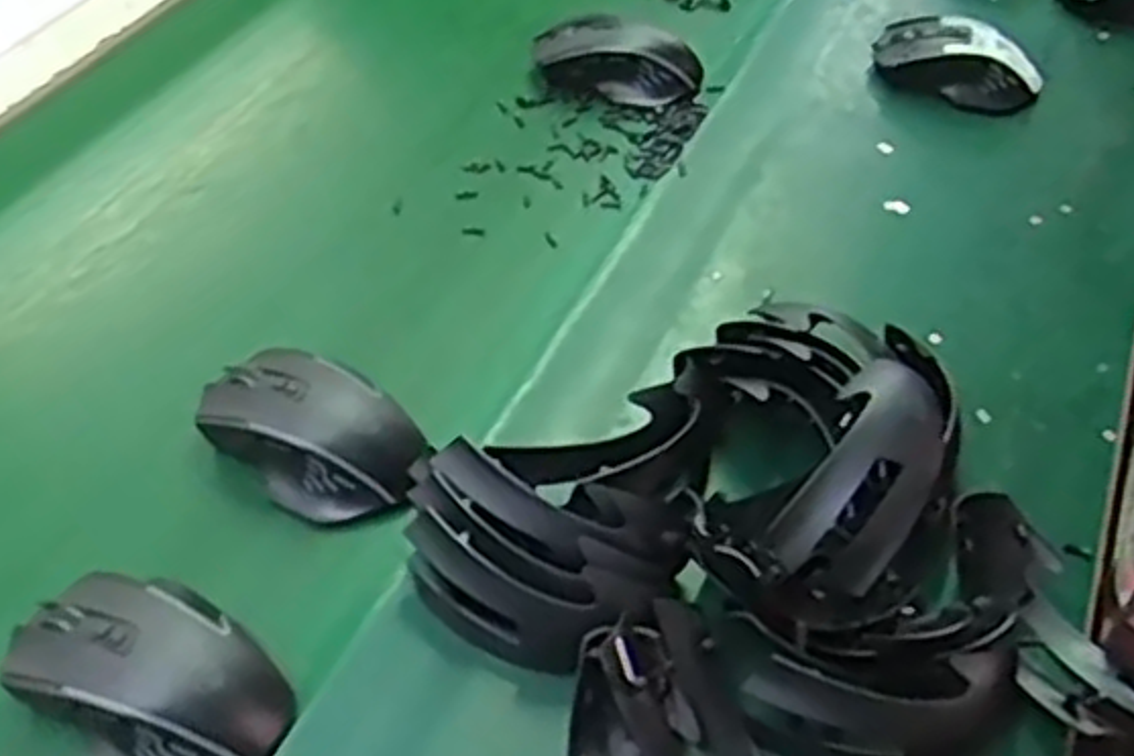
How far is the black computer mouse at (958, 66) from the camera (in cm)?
85.2
